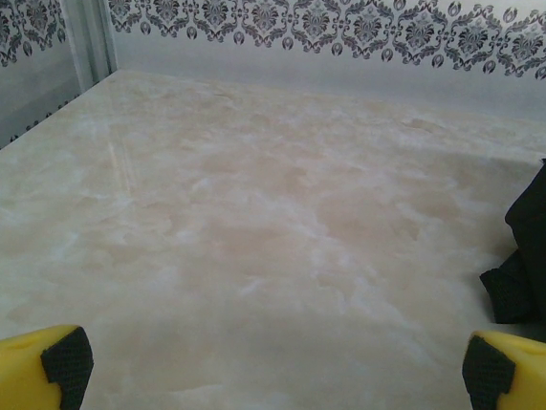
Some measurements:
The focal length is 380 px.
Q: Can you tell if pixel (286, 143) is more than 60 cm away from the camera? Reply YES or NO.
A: NO
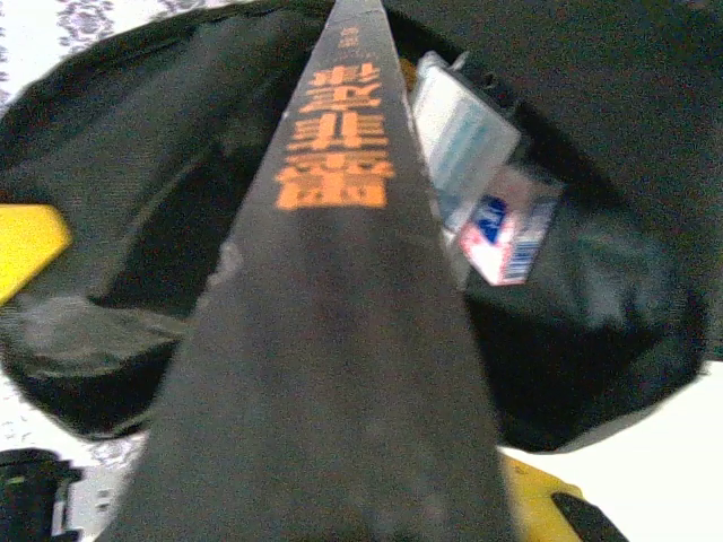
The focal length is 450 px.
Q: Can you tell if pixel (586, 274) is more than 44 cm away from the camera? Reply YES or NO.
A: NO
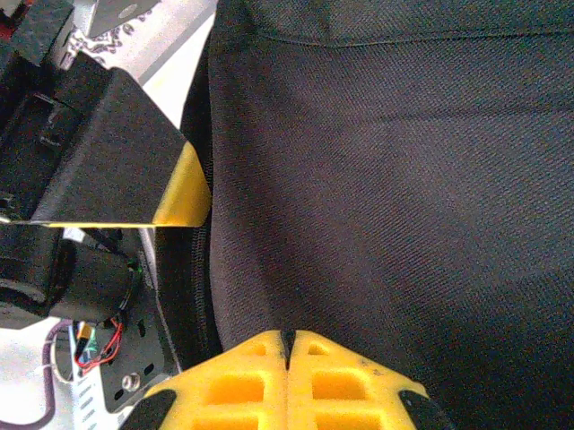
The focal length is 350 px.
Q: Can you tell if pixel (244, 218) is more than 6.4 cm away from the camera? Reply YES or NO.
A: YES
